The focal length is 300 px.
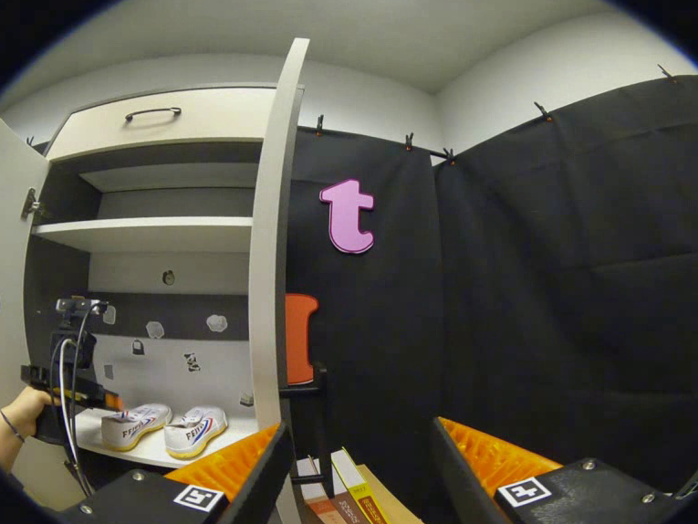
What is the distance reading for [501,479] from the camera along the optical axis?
65mm

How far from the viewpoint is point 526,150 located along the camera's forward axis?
74.3 cm

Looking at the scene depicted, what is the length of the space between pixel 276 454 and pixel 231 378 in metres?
0.631

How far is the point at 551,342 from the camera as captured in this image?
59.2 cm

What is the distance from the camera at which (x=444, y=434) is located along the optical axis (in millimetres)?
112

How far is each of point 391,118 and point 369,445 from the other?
203.2 centimetres

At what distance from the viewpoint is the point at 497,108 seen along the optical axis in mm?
1323

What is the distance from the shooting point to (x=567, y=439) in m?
0.441

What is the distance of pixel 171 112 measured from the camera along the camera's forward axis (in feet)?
1.347

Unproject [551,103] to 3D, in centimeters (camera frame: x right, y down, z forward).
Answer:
(98.6, -93.6, 97.6)

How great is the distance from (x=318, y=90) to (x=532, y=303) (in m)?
1.823

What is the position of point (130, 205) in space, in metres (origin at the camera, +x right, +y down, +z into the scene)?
(-0.576, -0.184, 0.596)

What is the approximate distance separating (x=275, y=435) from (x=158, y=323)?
0.657 meters

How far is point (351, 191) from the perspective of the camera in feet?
3.051

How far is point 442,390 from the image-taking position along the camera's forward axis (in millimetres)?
878

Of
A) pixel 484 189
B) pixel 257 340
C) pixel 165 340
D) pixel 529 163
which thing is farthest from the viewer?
pixel 484 189

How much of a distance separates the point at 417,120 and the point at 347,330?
1762 mm

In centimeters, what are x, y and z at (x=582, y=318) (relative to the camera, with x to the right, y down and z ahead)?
(56.8, 13.9, 52.7)

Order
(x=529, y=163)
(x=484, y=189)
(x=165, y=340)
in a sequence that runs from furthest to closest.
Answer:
(x=484, y=189)
(x=529, y=163)
(x=165, y=340)

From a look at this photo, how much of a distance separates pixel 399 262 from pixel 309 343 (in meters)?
0.405

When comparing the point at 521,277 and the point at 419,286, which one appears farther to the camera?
the point at 419,286

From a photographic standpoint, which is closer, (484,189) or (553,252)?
(553,252)

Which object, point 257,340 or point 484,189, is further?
point 484,189
